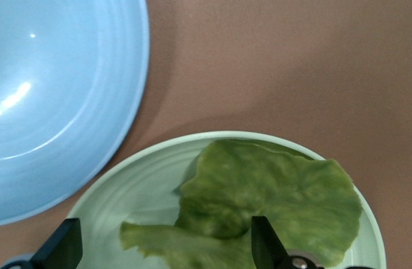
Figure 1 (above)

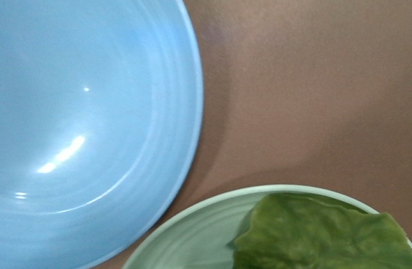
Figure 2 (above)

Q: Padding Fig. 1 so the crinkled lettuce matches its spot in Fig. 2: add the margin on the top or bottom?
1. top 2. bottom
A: 1.
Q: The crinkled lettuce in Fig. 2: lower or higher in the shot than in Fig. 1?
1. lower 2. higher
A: 1.
